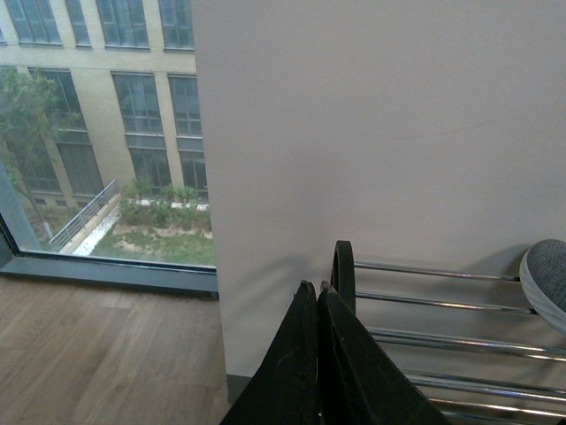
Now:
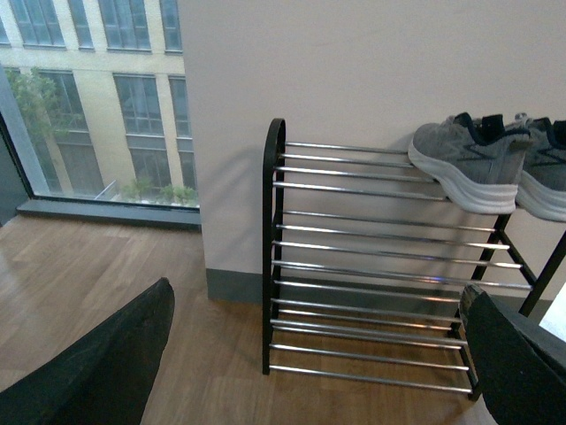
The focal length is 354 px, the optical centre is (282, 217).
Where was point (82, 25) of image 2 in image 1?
[79, 22]
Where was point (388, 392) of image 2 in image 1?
hidden
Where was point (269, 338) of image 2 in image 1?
hidden
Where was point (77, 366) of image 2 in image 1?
on the gripper
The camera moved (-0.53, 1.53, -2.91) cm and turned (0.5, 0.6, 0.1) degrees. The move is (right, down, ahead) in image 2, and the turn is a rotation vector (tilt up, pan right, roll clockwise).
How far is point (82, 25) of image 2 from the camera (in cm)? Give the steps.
In image 1: (79, 22)
Lens distortion: small
Corrected for the turn = (79, 22) rotated by (-0.5, -0.6, -0.1) degrees = (75, 25)
Disparity in x = 75 - 82 = -7 px, too small to triangulate
Depth ~ 103.9 cm
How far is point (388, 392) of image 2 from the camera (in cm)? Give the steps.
In image 1: hidden, so can't triangulate
Depth ~ 72.8 cm
